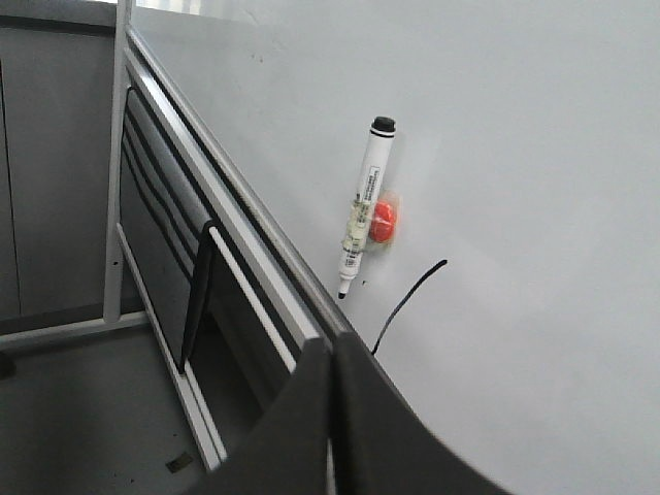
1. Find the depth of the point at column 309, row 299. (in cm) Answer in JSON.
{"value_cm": 44.6}
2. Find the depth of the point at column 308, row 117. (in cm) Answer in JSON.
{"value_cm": 42.3}
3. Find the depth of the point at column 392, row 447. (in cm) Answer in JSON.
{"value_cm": 7.1}
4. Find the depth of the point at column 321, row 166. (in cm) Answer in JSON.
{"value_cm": 41.3}
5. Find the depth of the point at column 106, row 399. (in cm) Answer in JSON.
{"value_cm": 127.2}
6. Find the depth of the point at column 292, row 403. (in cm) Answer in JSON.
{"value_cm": 8.3}
